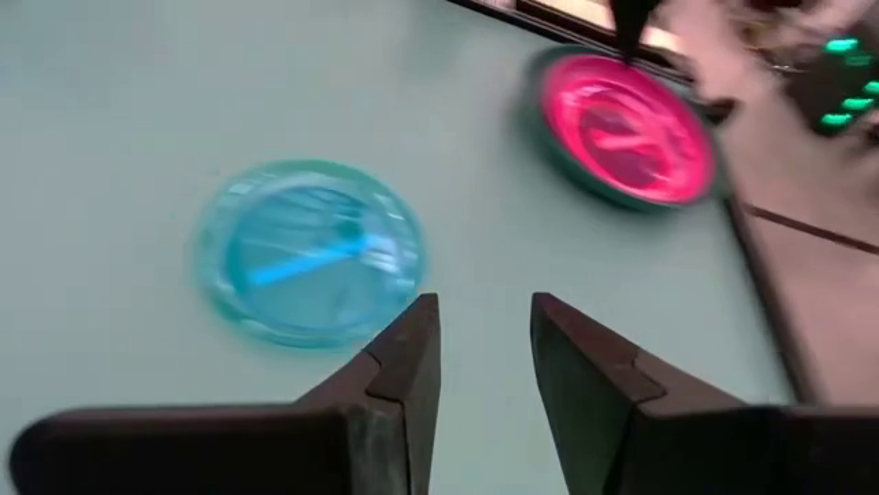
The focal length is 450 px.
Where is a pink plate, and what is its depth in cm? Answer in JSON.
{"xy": [626, 128], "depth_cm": 48.8}
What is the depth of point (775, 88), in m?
3.154
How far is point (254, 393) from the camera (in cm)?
26.6
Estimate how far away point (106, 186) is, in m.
0.309
